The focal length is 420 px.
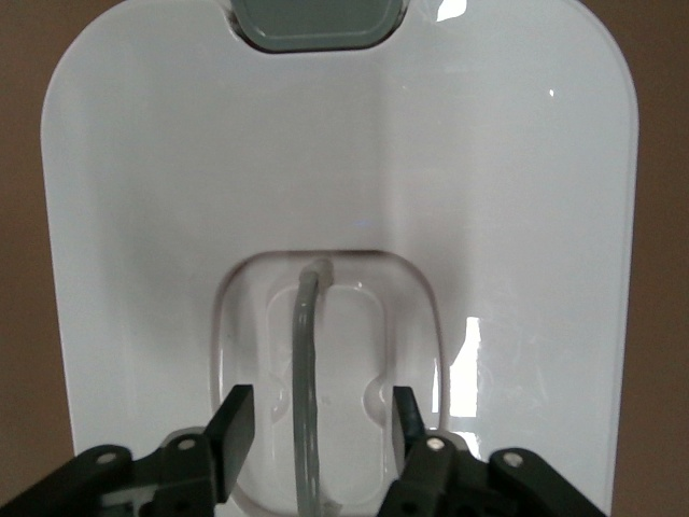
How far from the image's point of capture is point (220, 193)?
6.32 inches

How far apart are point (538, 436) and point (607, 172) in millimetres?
104

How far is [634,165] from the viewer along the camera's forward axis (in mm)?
148

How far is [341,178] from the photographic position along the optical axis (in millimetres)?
156

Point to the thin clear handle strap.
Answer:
(305, 388)

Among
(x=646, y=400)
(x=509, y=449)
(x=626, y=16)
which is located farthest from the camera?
(x=646, y=400)

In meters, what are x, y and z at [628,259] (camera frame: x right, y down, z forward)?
(0.104, -0.002, 0.153)

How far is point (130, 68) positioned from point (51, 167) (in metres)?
0.052

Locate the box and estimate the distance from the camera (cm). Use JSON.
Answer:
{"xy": [162, 215], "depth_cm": 16.4}

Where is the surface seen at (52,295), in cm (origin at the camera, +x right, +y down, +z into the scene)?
(-12.7, 1.4, 17.8)

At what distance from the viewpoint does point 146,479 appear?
10.7cm

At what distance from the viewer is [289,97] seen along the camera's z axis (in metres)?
0.152

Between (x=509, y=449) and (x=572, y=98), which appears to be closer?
(x=509, y=449)

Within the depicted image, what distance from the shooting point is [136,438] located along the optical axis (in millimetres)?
179

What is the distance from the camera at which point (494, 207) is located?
0.502ft

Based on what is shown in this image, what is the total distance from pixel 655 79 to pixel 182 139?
0.172 m

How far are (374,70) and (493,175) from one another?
0.057m

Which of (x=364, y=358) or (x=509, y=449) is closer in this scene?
(x=509, y=449)

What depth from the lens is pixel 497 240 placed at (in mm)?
155
